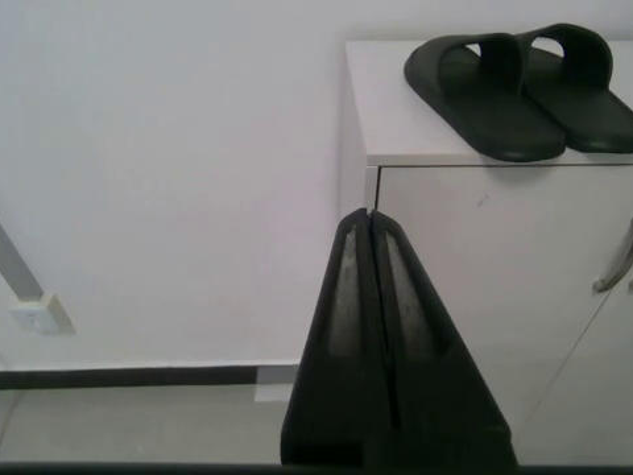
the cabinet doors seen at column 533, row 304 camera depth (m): 0.460
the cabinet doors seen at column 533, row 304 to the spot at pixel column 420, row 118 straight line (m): 0.246
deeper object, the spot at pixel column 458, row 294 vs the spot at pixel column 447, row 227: spot at pixel column 458, row 294
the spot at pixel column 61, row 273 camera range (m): 0.824
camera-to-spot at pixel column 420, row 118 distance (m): 0.380
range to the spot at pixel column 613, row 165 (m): 0.348
